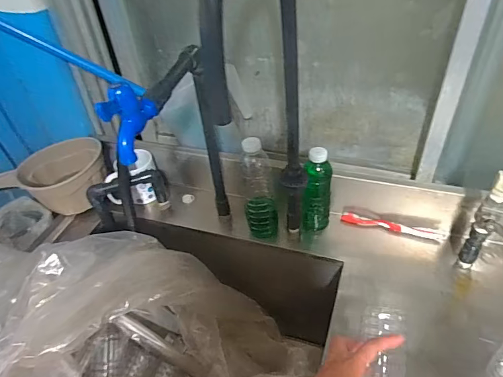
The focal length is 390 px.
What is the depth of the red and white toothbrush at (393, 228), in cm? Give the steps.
Edge pixels: (340, 216), (445, 238)
Physical size parallel to the image plane ~ 21.2 cm
Size in pixels = sqrt((445 - 340)**2 + (238 - 216)**2) = 107 px
Distance from the camera = focal length * physical size / size in pixels = 390 * 21.2 / 107 = 77.3 cm
